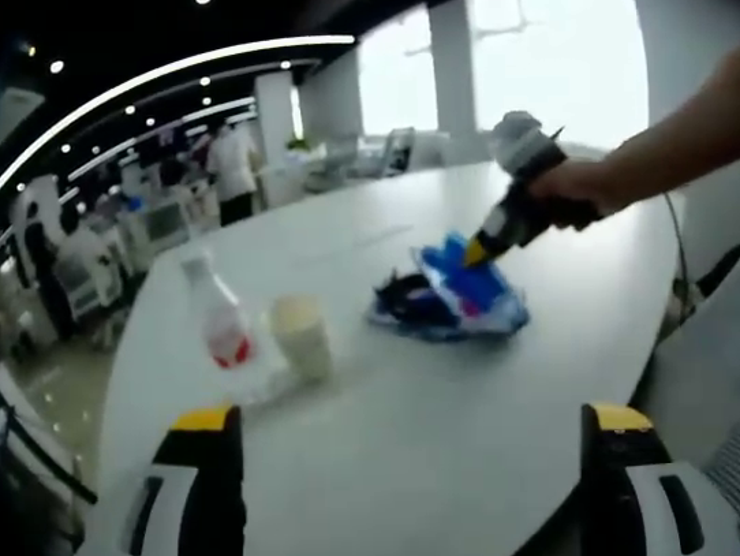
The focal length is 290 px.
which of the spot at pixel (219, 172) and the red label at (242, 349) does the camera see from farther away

spot at pixel (219, 172)

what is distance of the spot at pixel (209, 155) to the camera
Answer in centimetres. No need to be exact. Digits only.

217

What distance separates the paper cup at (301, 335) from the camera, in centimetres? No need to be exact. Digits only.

27

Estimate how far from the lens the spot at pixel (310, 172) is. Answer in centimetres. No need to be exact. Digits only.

305

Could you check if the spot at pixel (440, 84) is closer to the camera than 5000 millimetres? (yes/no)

Yes

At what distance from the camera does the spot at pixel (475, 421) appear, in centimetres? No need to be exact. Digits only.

23

